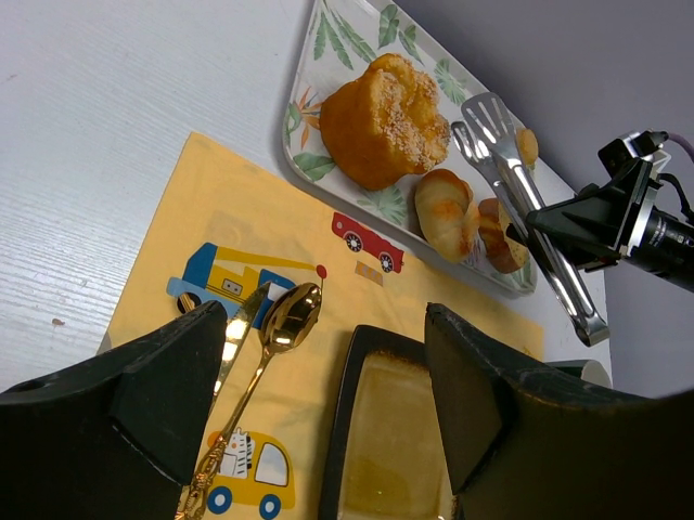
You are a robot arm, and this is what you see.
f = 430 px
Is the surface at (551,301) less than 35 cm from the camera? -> No
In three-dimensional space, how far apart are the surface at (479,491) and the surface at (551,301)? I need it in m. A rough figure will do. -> From the surface at (479,491) to the surface at (551,301) it is 0.67 m.
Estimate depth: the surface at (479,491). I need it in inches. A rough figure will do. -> The estimated depth of the surface at (479,491) from the camera is 4 in.
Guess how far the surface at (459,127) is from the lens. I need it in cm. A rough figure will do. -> The range from the camera to the surface at (459,127) is 43 cm.
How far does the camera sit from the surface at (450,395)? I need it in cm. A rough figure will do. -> The z-distance from the camera to the surface at (450,395) is 11 cm.
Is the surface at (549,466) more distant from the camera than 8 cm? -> No
